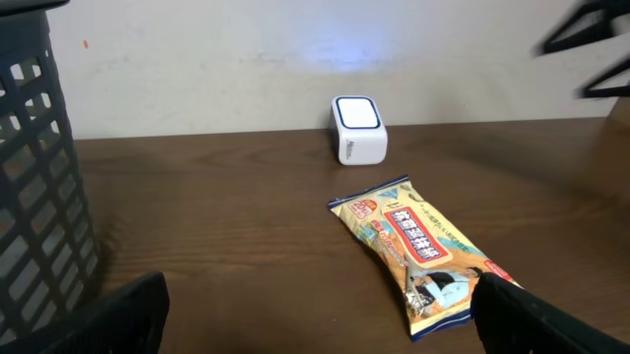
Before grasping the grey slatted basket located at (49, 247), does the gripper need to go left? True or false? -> true
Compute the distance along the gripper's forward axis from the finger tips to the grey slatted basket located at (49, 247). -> about 12.2 cm
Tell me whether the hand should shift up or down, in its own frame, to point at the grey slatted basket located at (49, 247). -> down
